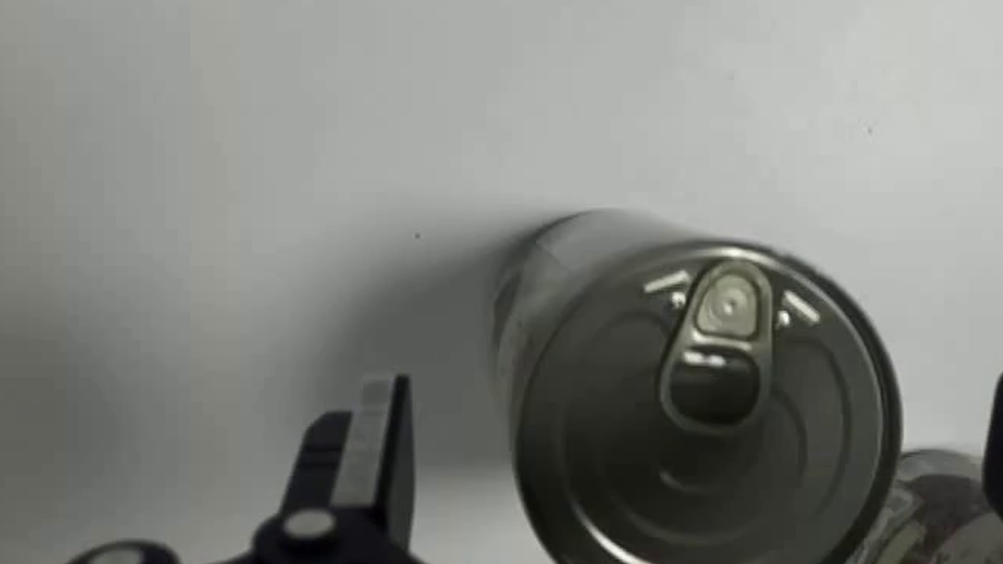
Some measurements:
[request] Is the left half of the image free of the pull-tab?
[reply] Yes
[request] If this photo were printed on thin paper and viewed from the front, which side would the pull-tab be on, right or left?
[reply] Right
